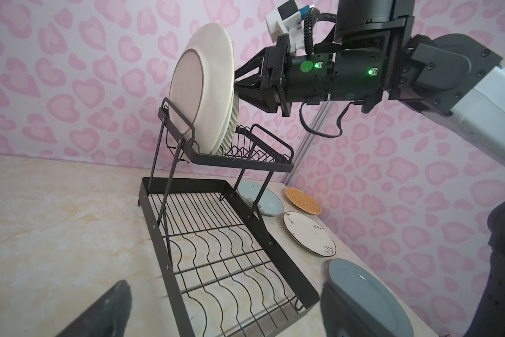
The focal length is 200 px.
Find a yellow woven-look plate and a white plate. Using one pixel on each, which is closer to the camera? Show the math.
Yellow woven-look plate: at (301, 199), depth ≈ 90.5 cm
White plate: at (202, 86), depth ≈ 29.4 cm
Compare the depths: 29.4 < 90.5
Closer: white plate
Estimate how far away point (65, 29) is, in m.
0.464
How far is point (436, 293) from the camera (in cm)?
61.2
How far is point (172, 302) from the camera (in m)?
0.332
